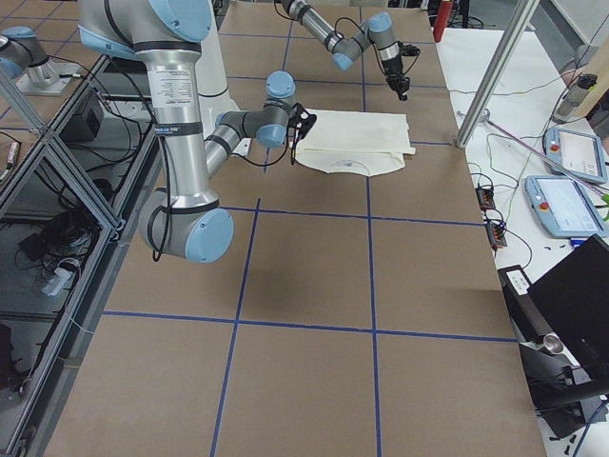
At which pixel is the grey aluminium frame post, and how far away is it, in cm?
(521, 16), 102.1 cm
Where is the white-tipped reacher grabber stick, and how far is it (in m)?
(514, 137), 1.585 m
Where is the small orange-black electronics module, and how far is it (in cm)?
(484, 196), 138.4 cm
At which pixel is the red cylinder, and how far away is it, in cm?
(443, 14), 199.0 cm
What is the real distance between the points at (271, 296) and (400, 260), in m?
0.430
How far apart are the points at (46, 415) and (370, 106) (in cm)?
207.4
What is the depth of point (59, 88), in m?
1.687
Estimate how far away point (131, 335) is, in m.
1.003
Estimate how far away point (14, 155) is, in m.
1.420
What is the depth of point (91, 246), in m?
1.996
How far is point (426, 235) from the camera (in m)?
1.193
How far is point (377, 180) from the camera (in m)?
1.336
